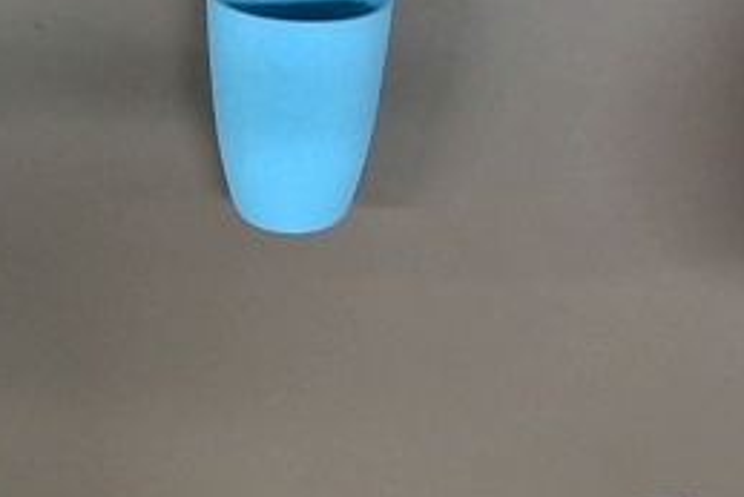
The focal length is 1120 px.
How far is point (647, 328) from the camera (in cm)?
56.9
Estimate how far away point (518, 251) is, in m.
0.555
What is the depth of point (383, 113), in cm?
53.0
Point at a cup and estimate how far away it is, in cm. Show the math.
Location: (300, 33)
Edge pixels: (214, 96), (377, 96)
Span in pixels = 377 − 214 = 163 px
True span ≈ 7.0 cm
Depth = focal length × true span ÷ span in pixels = 1120 × 7.0 ÷ 163 = 48.1 cm
